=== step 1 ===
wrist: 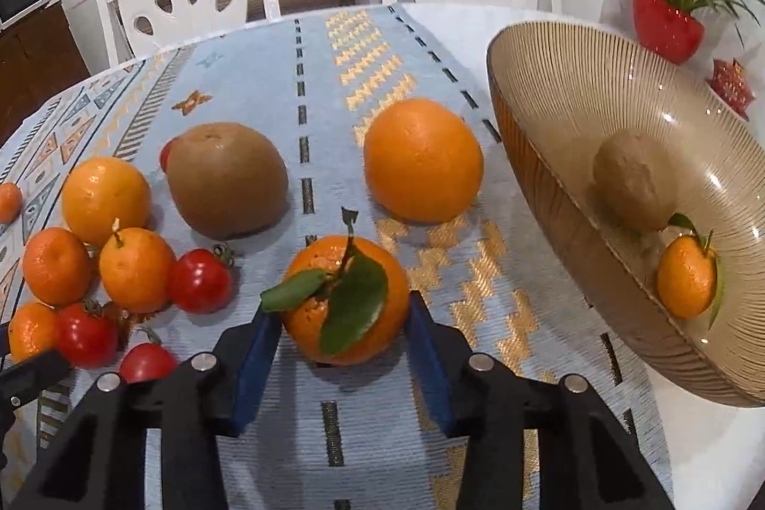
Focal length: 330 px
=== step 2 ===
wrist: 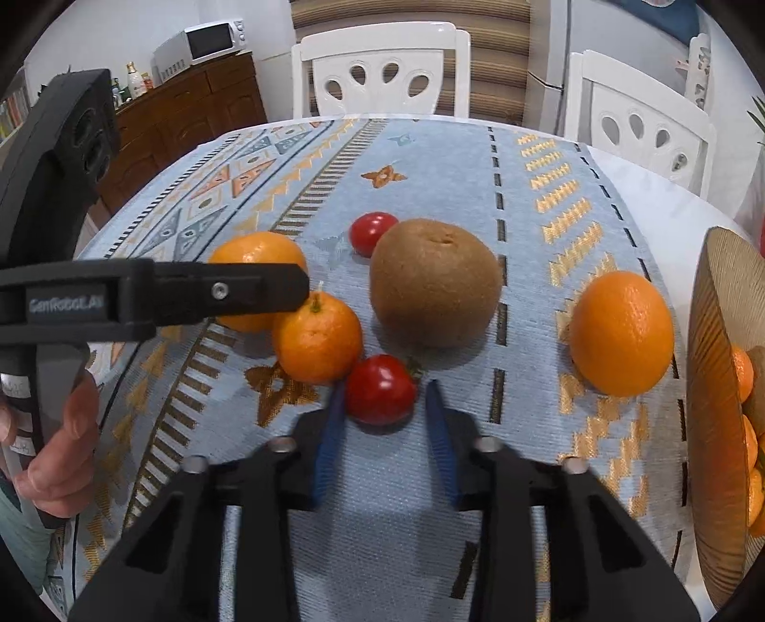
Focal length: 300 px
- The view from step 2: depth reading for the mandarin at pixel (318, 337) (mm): 112
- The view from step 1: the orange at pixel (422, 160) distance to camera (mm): 127
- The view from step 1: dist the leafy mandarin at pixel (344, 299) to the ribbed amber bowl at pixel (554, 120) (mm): 177
